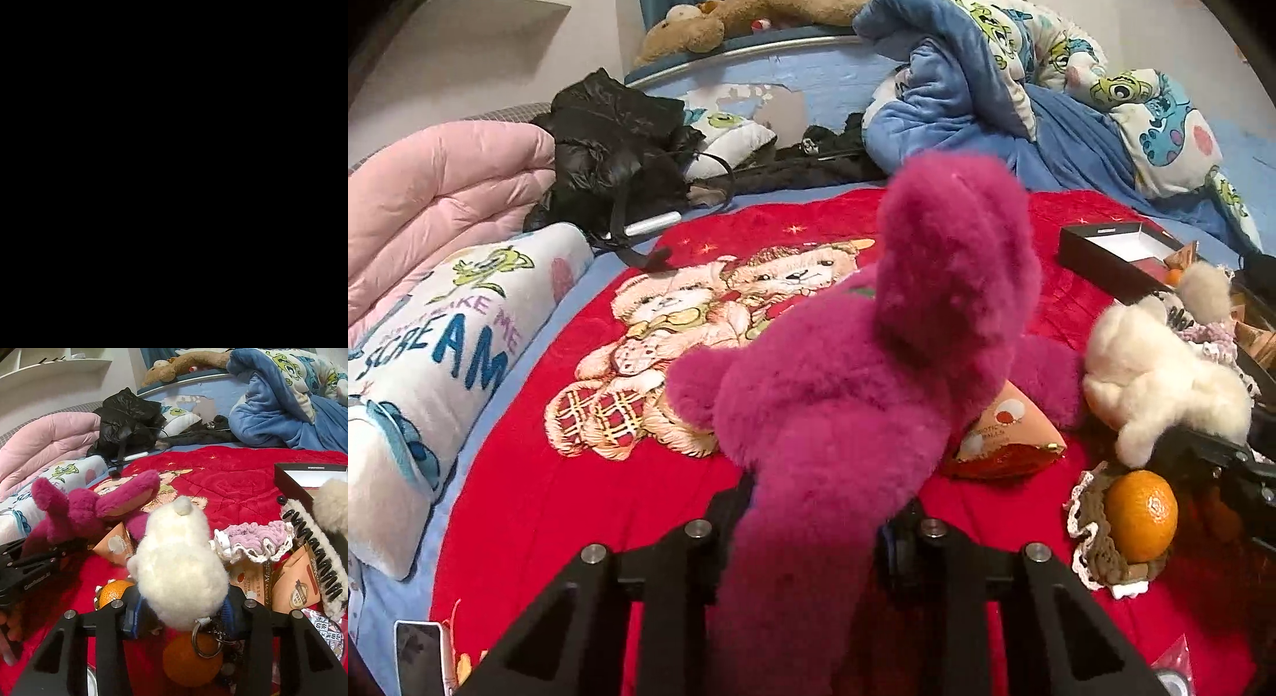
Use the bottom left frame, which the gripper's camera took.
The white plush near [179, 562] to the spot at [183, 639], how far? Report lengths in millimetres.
45 millimetres

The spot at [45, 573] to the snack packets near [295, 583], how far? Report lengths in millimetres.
203 millimetres

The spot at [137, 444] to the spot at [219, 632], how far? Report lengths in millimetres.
907 millimetres

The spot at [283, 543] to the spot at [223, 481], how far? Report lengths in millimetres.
256 millimetres

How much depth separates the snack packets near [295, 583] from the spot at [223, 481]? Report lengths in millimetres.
236 millimetres

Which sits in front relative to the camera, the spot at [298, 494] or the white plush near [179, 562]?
the white plush near [179, 562]

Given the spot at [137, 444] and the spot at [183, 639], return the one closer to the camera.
the spot at [183, 639]

